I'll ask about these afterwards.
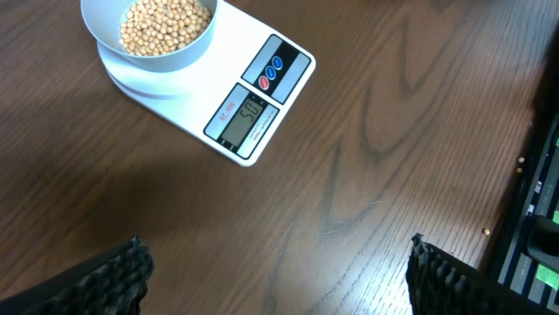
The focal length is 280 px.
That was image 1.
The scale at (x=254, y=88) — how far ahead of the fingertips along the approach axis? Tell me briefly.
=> Estimated 9.5 inches.
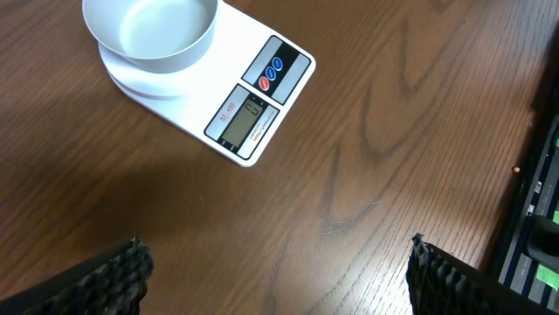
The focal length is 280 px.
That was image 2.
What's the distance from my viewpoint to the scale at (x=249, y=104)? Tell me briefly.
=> 12.1 inches from the camera.
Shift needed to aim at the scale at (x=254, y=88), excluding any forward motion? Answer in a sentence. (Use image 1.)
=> Move the gripper 1.2 inches to the left and 0.2 inches up.
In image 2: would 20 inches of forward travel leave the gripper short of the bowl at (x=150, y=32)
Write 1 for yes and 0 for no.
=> 0
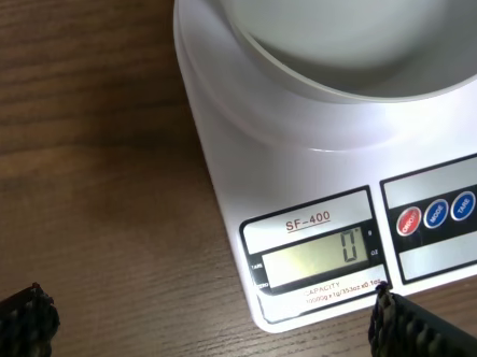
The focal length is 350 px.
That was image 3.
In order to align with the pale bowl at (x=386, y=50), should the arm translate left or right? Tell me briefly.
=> Hmm, right.
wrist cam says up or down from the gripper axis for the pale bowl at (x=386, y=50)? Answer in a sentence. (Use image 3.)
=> The gripper should go up.
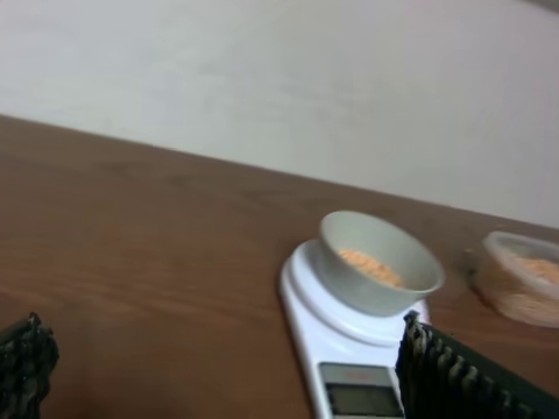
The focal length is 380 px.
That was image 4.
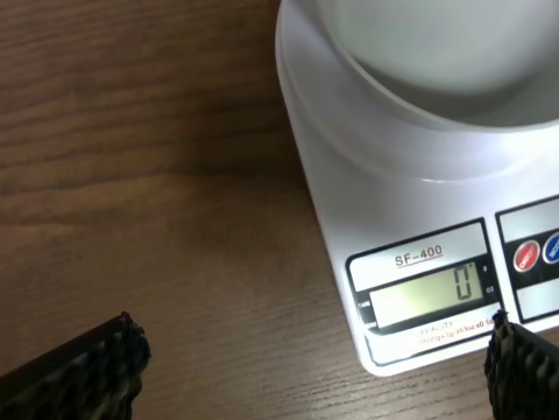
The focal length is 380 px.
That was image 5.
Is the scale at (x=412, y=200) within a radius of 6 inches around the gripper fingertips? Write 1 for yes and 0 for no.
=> 1
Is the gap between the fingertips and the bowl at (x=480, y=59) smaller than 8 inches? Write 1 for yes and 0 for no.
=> 1
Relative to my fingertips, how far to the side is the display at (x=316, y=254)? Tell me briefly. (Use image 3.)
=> 2.0 inches to the right, approximately.
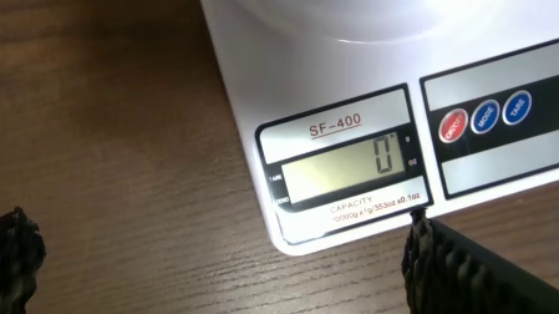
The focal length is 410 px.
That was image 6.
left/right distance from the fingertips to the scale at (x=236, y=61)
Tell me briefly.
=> 0.2 inches to the right, approximately.
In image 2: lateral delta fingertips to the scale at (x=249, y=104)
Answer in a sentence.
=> That's 1.4 inches to the left.
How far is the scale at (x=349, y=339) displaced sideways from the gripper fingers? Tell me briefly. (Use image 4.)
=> 4.2 inches to the right.
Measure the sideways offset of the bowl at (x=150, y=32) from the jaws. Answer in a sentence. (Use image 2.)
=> That's 5.3 inches to the left.
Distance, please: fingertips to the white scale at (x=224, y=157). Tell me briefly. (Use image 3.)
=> Around 3.5 inches, I'd say.
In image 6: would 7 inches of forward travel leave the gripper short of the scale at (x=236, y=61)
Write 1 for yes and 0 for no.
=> 0
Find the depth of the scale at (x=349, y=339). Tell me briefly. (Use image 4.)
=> Close to 13.0 inches.
